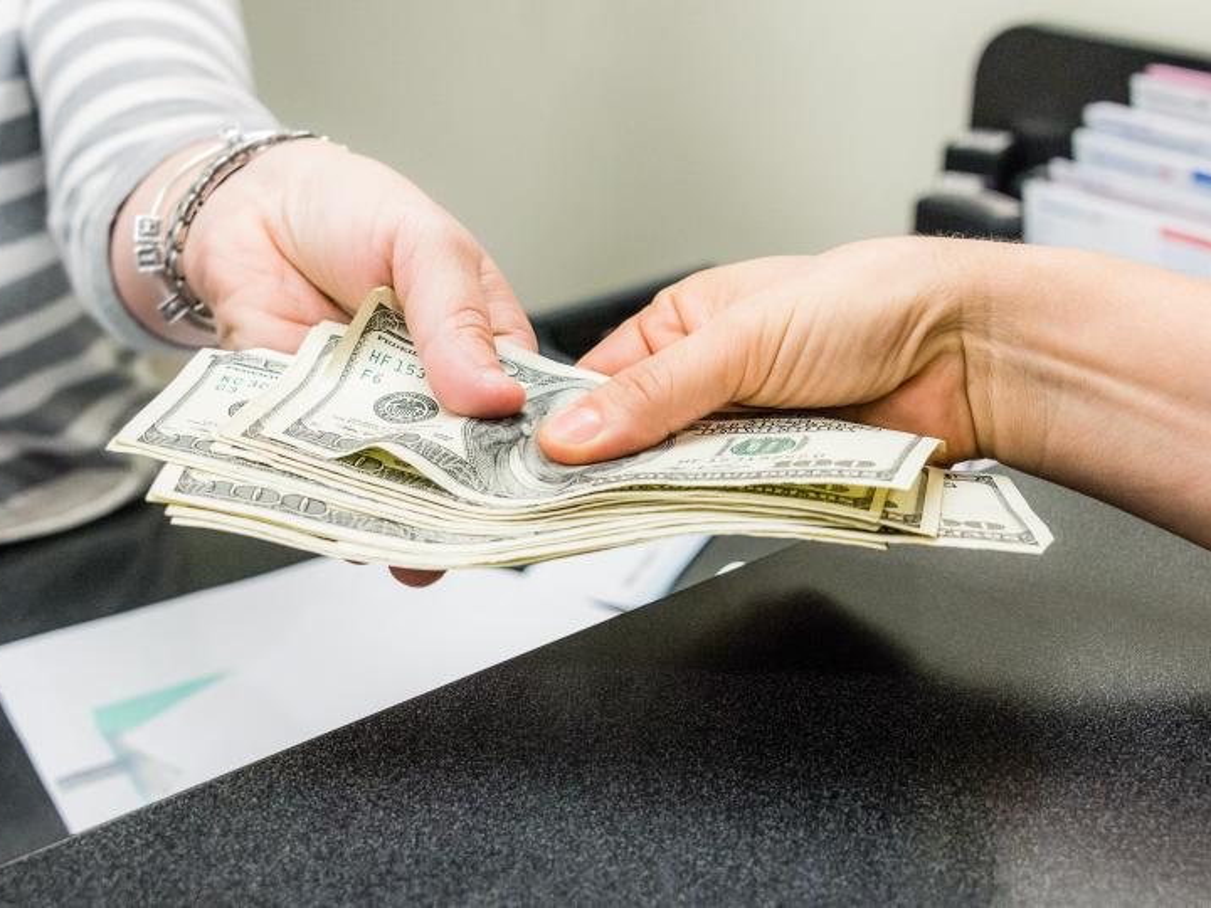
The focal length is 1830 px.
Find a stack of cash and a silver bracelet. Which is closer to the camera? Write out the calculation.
Stack of cash: pixel (502, 490), depth ≈ 32.6 cm
Silver bracelet: pixel (185, 212), depth ≈ 42.4 cm
Compare the depths: 32.6 < 42.4
Closer to the camera: stack of cash
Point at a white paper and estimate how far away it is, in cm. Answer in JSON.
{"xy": [256, 671], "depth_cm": 38.4}
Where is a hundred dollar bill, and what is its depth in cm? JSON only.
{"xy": [379, 471], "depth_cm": 33.2}
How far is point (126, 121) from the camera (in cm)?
44.0
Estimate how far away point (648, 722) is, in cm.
26.8
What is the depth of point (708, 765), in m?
0.259
